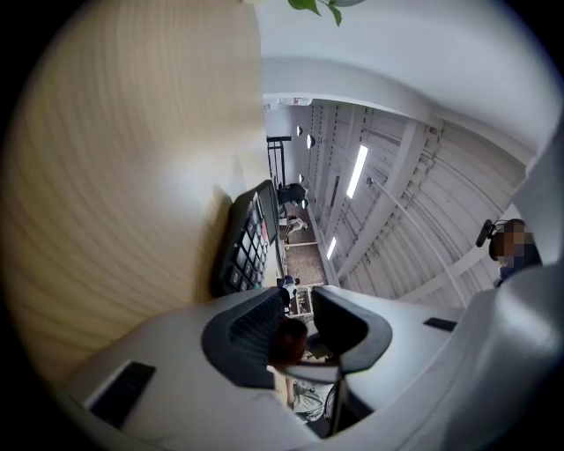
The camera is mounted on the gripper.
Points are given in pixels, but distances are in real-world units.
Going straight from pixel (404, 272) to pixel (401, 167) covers 1.97 meters.
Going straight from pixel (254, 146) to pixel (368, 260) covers 3.95 meters.
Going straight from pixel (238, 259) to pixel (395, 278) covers 3.38 meters.
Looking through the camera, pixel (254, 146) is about 0.30 meters away.
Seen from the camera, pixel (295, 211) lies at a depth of 5.57 meters.
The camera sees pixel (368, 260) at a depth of 3.32 meters.
